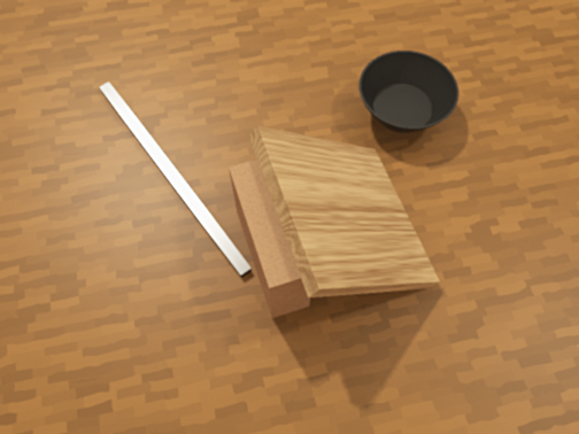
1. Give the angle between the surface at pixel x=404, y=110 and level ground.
0°
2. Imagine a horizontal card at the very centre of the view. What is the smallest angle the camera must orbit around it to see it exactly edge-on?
63°
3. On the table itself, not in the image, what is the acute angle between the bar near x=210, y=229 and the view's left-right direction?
53°
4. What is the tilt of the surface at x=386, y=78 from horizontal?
57°
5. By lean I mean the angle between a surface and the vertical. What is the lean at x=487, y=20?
90°
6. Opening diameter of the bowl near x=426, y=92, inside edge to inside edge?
94 millimetres
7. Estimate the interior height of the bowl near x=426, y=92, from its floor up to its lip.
29 millimetres
